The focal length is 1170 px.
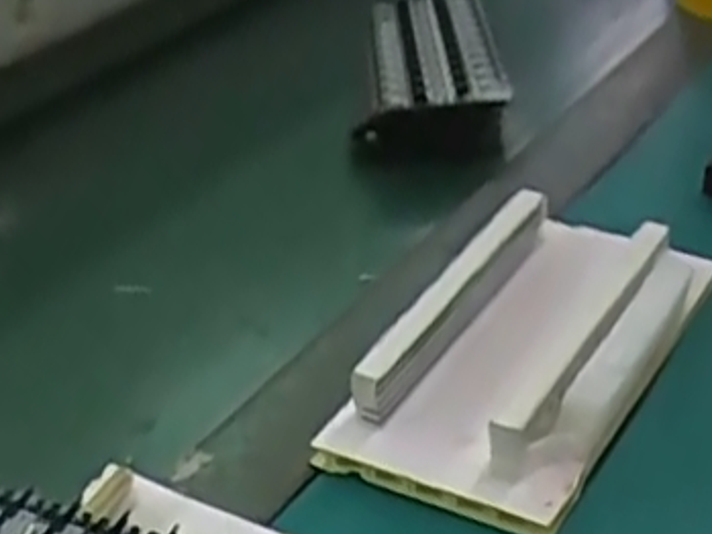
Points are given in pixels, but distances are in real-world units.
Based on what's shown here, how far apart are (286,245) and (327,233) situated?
0.03 metres

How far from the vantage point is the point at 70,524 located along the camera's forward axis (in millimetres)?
332

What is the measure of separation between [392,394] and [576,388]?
6.7 cm

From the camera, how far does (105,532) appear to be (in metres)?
0.33

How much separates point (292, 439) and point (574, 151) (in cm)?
32.7

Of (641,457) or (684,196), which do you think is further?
(684,196)

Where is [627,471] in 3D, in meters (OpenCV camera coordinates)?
(0.096, 0.073, 0.411)

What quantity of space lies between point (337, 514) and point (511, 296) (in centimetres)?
12.4

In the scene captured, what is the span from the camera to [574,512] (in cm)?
39.5

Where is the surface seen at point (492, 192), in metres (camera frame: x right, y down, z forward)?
(0.068, -0.037, 0.584)

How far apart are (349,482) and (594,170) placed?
1.053ft

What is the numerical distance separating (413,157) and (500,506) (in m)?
0.28

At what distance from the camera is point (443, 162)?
628 millimetres

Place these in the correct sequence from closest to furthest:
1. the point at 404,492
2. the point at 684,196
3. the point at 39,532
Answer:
the point at 39,532, the point at 404,492, the point at 684,196

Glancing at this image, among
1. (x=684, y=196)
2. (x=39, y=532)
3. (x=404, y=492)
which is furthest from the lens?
(x=684, y=196)

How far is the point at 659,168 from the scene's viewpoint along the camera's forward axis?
60.4 cm

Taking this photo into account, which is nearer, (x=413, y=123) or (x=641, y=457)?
(x=641, y=457)

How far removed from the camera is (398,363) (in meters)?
0.42

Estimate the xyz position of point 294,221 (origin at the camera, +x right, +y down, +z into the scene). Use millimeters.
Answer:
(-30, -23, 582)

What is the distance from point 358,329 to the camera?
50.3 cm

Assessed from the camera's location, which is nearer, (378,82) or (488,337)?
(488,337)

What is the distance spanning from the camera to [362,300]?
1.736 ft

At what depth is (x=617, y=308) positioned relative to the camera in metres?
0.43
